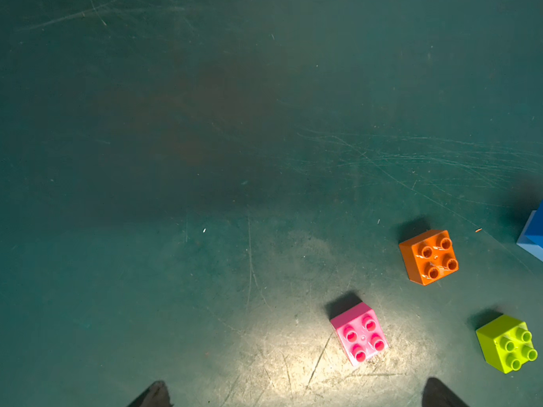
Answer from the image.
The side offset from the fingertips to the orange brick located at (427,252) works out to 0.10 m to the right.
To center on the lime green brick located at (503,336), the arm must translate right.
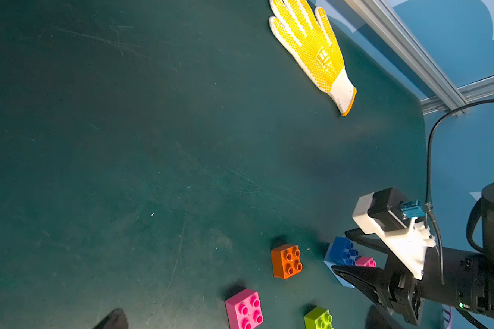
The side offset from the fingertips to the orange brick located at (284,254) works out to 0.04 m to the right.
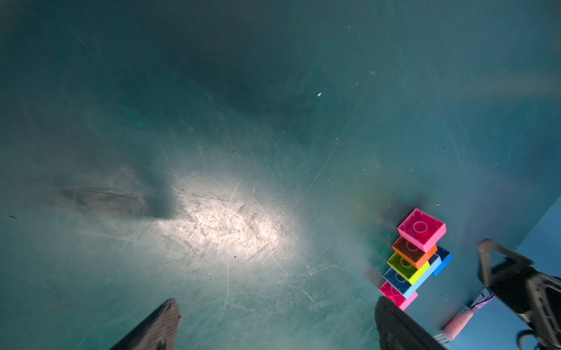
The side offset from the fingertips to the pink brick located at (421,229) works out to 0.16 m to the right.
